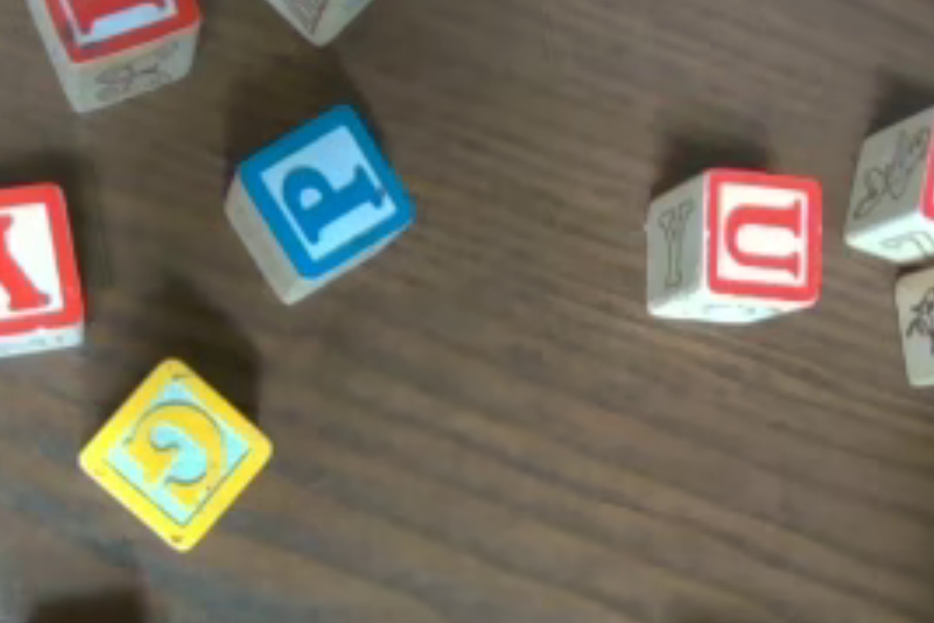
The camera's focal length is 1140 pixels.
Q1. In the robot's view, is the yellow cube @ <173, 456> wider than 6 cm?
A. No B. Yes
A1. A. No

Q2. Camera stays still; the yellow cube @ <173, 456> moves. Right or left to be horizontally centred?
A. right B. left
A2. A. right

